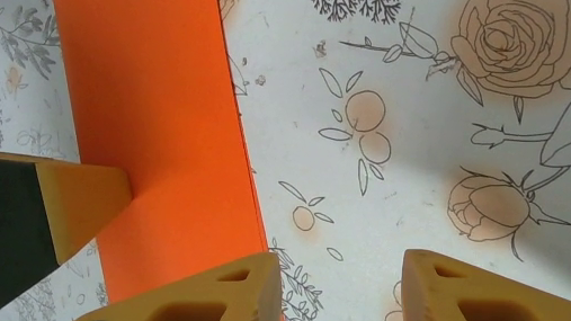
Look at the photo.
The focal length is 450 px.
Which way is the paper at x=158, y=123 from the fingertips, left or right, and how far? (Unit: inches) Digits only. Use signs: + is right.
-2.8
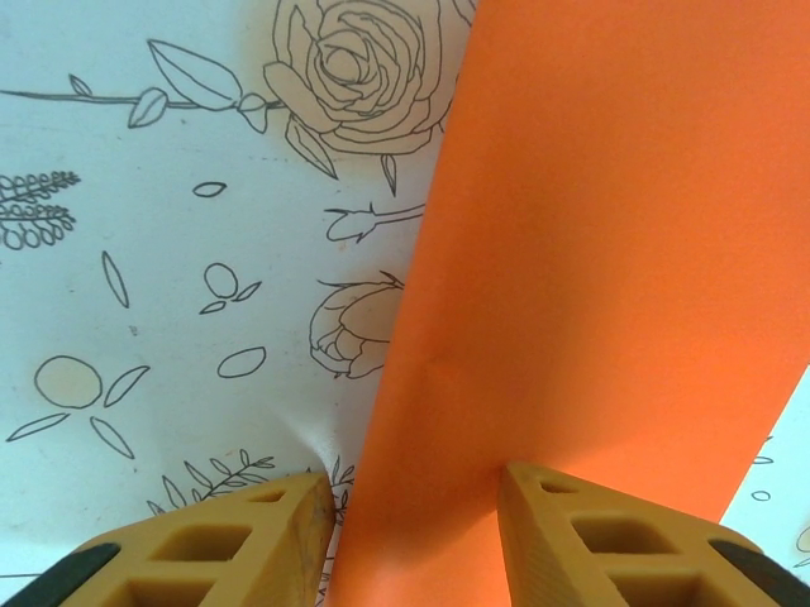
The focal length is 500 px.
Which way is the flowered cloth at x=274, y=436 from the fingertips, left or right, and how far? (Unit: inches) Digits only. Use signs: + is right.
-0.9
